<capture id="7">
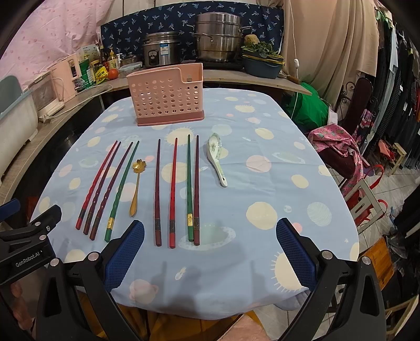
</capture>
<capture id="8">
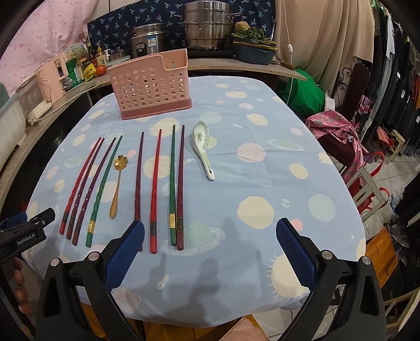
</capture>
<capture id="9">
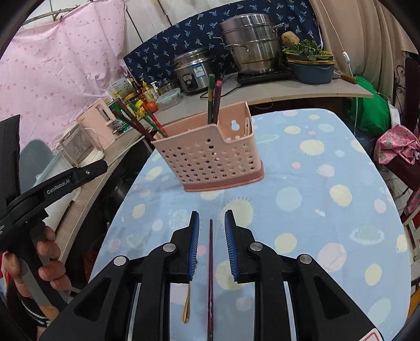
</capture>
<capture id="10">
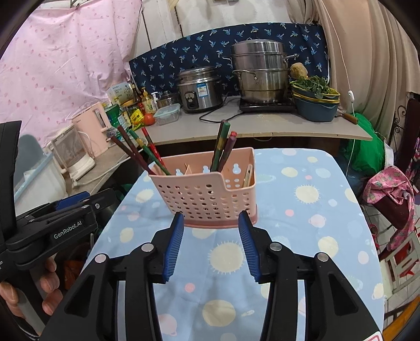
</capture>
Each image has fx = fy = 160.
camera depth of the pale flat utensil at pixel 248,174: 0.300 m
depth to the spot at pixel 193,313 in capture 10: 0.197 m
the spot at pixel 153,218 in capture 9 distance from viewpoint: 0.353 m
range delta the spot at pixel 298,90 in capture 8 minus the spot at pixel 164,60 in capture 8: 0.441 m
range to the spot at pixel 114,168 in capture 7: 0.291 m
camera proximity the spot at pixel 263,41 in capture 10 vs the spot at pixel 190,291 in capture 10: The spot at pixel 190,291 in capture 10
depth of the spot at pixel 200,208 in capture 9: 0.327 m
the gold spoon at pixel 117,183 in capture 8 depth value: 0.230 m
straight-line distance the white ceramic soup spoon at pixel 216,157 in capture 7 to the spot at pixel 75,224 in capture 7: 0.294 m
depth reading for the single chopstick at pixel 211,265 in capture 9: 0.235 m
